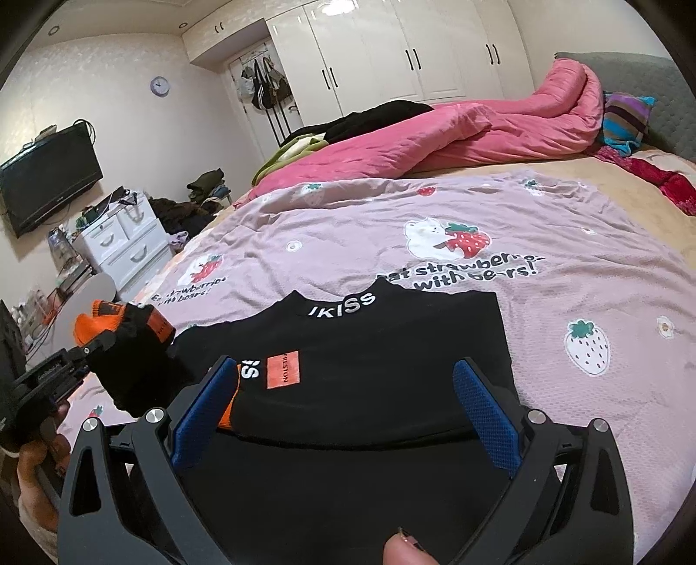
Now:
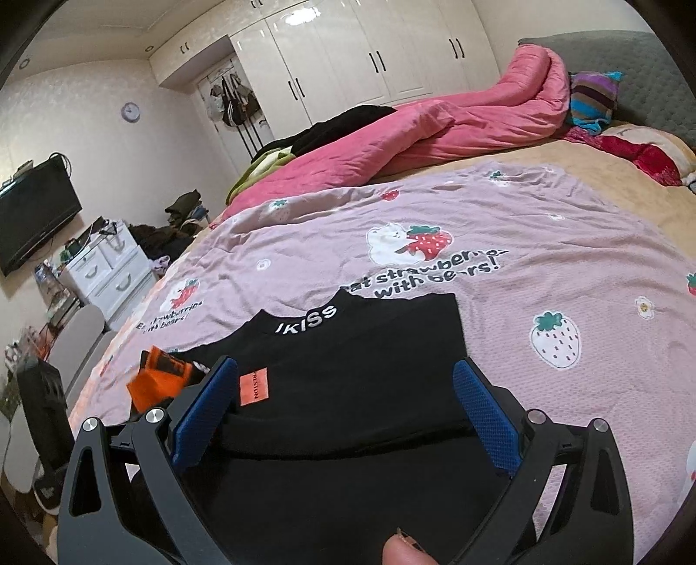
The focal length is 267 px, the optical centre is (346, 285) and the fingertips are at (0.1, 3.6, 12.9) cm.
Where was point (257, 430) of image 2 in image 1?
[286, 416]
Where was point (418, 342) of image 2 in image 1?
[460, 337]
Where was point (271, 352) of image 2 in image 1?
[302, 335]
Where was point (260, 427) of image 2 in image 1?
[290, 413]
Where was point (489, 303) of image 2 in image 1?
[528, 306]
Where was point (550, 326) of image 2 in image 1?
[583, 333]
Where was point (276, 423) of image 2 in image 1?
[308, 410]
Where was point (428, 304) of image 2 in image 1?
[469, 300]
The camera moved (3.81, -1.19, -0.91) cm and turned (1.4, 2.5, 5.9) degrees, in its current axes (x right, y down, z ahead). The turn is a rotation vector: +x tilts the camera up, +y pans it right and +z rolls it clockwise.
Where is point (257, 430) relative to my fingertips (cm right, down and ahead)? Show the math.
Match in image 1: (286, 416)
Lens distortion: too large to triangulate
Depth by eye ≈ 23.5 cm
Right of the camera ≈ -9.2 cm
Down from the camera ≈ 15.0 cm
Offset = (right, down, depth) − fingertips = (-9.2, 15.0, 23.5) − (0.1, 3.6, 12.9) = (-9.3, 11.4, 10.6) cm
Would the fingertips close on that exact spot? no
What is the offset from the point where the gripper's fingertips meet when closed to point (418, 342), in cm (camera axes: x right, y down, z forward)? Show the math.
Match in image 1: (460, 337)
Lens distortion: too large to triangulate
Depth by eye ≈ 26.6 cm
Right of the camera ≈ 7.5 cm
Down from the camera ≈ 5.9 cm
Offset = (right, down, depth) − fingertips = (7.5, 5.9, 26.6) − (0.1, 3.6, 12.9) = (7.4, 2.3, 13.7) cm
Would the fingertips close on that exact spot? no
